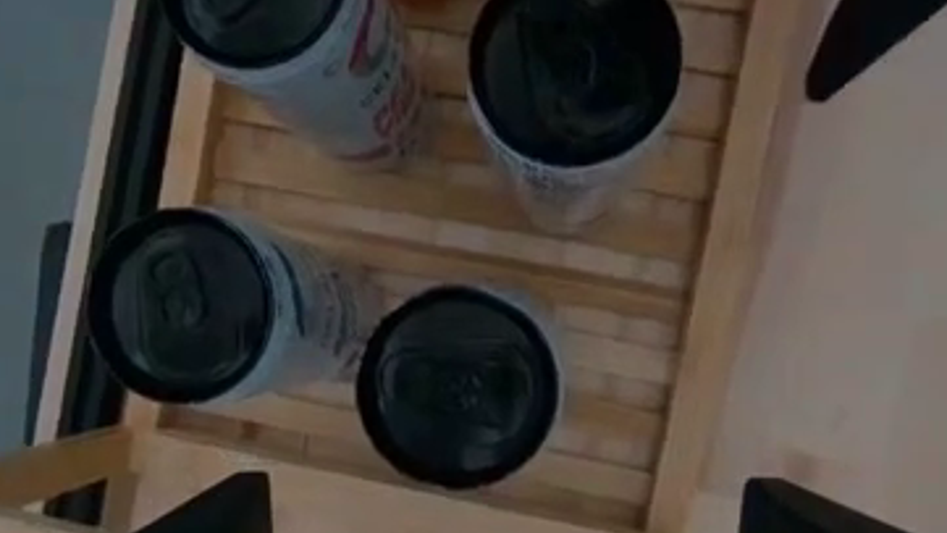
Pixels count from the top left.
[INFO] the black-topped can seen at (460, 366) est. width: 6 centimetres
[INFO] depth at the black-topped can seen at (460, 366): 23 centimetres
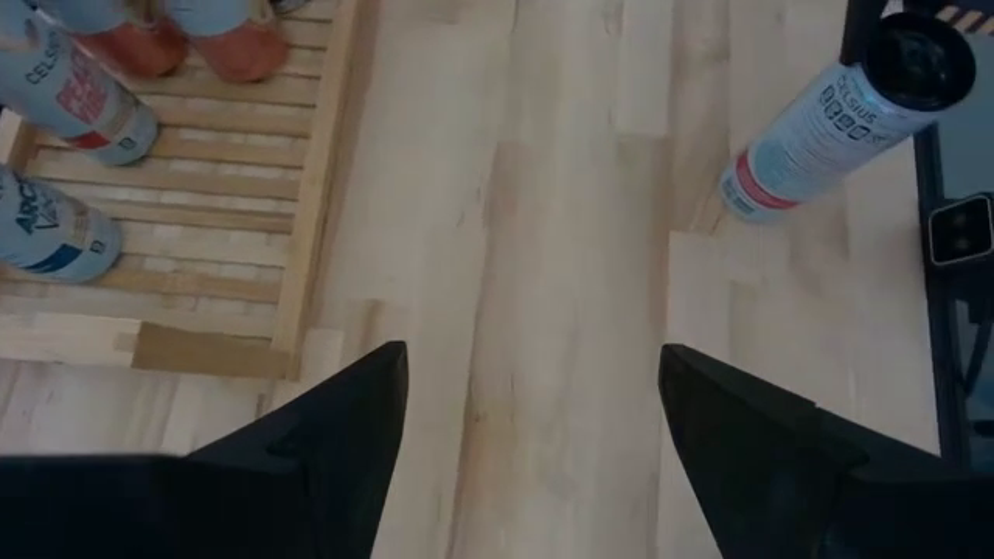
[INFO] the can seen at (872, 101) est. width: 5 centimetres
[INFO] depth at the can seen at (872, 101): 25 centimetres
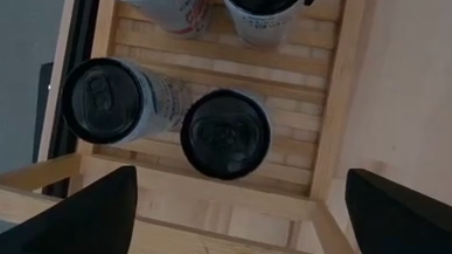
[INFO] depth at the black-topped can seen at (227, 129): 23 centimetres
